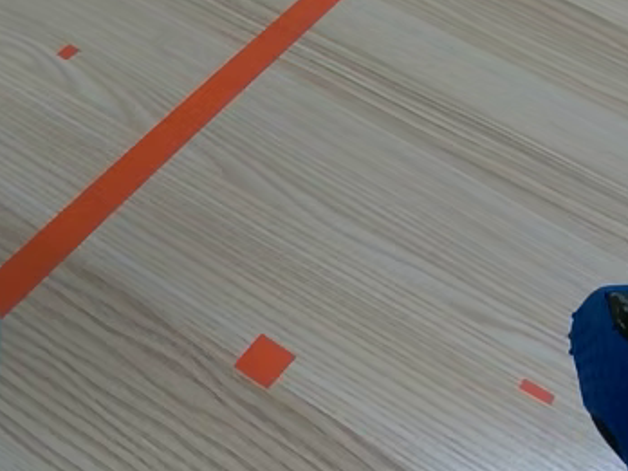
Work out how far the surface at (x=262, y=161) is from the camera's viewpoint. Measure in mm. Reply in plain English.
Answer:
The surface at (x=262, y=161) lies at roughly 369 mm from the camera.
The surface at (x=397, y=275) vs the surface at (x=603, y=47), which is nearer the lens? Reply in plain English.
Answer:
Looking at the surface at (x=397, y=275) and the surface at (x=603, y=47), what sits nearer the lens is the surface at (x=397, y=275).
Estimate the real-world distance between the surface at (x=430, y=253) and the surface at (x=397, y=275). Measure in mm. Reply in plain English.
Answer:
The distance separating the surface at (x=430, y=253) and the surface at (x=397, y=275) is roughly 21 mm.
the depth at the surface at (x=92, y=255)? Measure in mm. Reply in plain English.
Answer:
Looking through the camera, the surface at (x=92, y=255) is about 332 mm away.
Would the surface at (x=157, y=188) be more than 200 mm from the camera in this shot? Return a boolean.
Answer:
True
